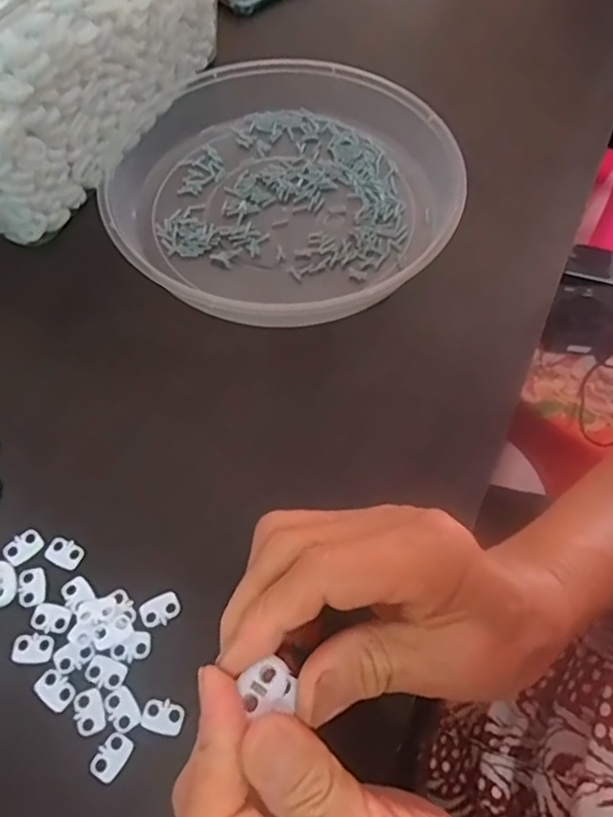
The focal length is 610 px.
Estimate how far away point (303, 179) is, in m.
0.402
